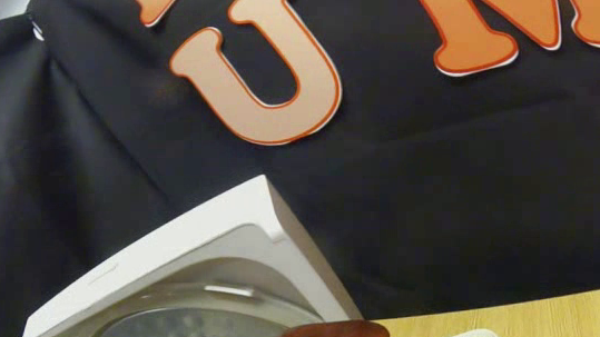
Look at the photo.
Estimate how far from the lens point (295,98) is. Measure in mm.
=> 604
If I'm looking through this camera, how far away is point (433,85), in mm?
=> 484
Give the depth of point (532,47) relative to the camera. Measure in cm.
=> 38.5
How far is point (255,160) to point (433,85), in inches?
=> 15.1
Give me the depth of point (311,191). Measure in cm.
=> 68.7
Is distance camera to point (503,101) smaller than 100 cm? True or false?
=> true
